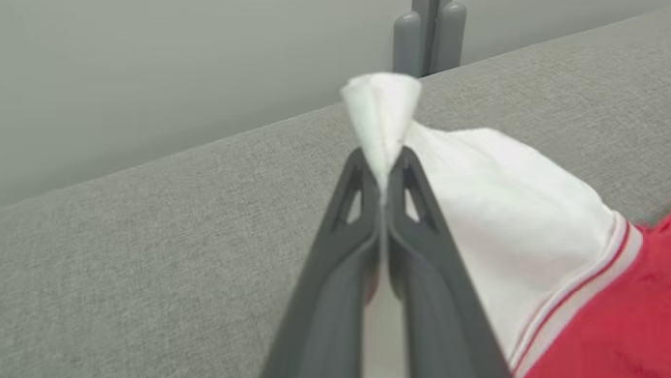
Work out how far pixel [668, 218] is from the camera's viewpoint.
0.24 m

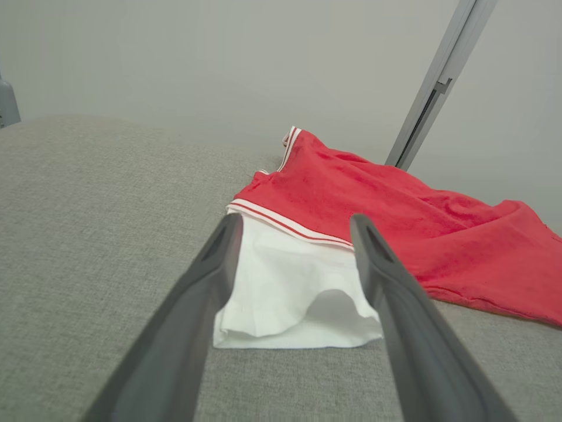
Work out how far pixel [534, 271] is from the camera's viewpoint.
0.28 m

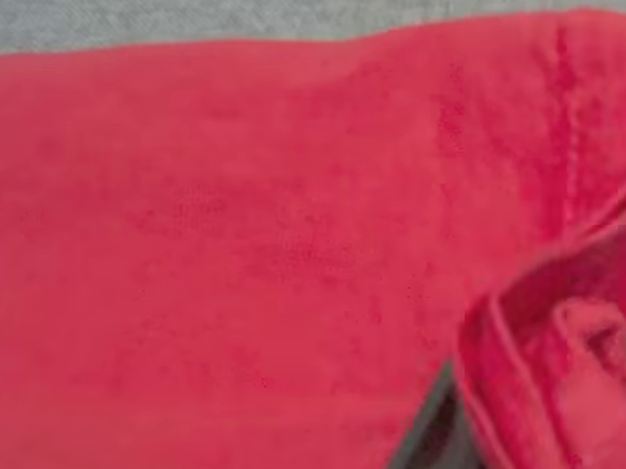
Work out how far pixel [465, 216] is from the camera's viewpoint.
0.10 m

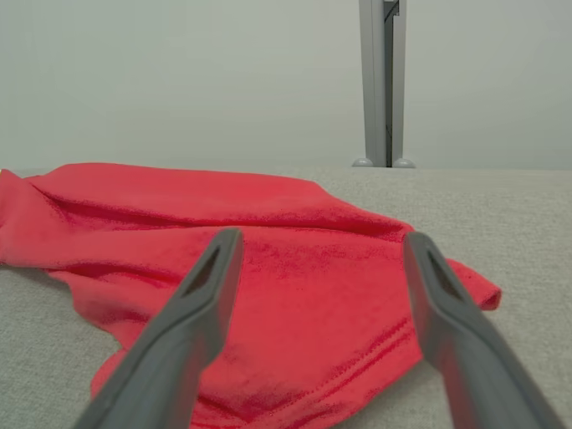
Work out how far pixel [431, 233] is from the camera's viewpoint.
0.28 m

